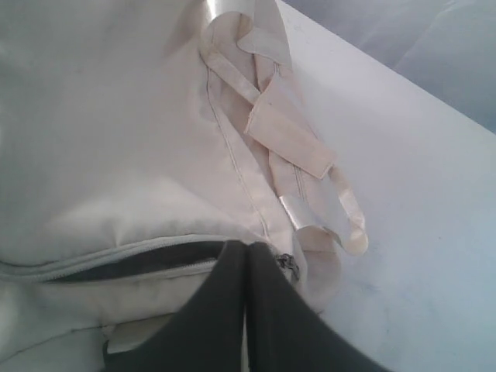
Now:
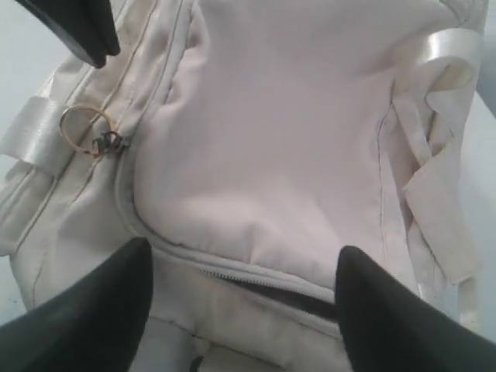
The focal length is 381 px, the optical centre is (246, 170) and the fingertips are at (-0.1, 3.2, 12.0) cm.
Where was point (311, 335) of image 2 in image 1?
[180, 281]
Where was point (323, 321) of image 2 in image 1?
[186, 267]
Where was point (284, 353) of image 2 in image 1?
[170, 303]
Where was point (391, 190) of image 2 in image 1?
[235, 137]
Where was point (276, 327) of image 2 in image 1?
[152, 291]
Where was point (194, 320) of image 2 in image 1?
[93, 318]
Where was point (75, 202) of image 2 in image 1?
out of view
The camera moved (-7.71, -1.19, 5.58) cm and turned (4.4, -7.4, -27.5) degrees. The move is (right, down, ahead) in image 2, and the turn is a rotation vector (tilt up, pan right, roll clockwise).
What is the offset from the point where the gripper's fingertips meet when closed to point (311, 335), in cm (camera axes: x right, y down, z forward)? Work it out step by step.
Same point in image 1: (180, 281)
Lens distortion: small
Corrected for the turn = (180, 281) rotated by (-4.4, 7.4, 27.5) degrees = (177, 278)
Disparity in x = 177 - 311 = -134 px
Pixels from centre = 177 - 246 = -69 px
Depth = (focal length · move right - pixels from centre · move ahead) / disparity = (381 · (-7.71) - (-69) · 5.58) / (-134) = (-2937.51 - (-385.02)) / (-134) = -2552.49 / (-134) = 19.0 cm
Right of the camera = (x - centre x) · depth / focal length = (311 - 246) · 19.0 / 381 = 3.2 cm
Down from the camera = (y - centre y) · depth / focal length = (335 - 170) · 19.0 / 381 = 8.2 cm
From the fingertips = (right, down, depth) - fingertips = (3.2, 8.2, 19.0) - (-0.1, 3.2, 12.0) = (3.3, 5.0, 7.0) cm
Would the fingertips close on that exact spot? no
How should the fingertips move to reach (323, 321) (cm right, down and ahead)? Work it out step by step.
Same point in image 1: (186, 267)
Lens distortion: small
Corrected for the turn = (186, 267) rotated by (-4.4, 7.4, 27.5) degrees = (188, 268)
Disparity in x = 188 - 323 = -135 px
Pixels from centre = 188 - 246 = -58 px
Depth = (focal length · move right - pixels from centre · move ahead) / disparity = (381 · (-7.71) - (-58) · 5.58) / (-135) = (-2937.51 - (-323.64)) / (-135) = -2613.87 / (-135) = 19.4 cm
Right of the camera = (x - centre x) · depth / focal length = (323 - 246) · 19.4 / 381 = 3.9 cm
Down from the camera = (y - centre y) · depth / focal length = (321 - 170) · 19.4 / 381 = 7.7 cm
From the fingertips = (right, down, depth) - fingertips = (3.9, 7.7, 19.4) - (-0.1, 3.2, 12.0) = (4.0, 4.5, 7.4) cm
Would the fingertips close on that exact spot? no
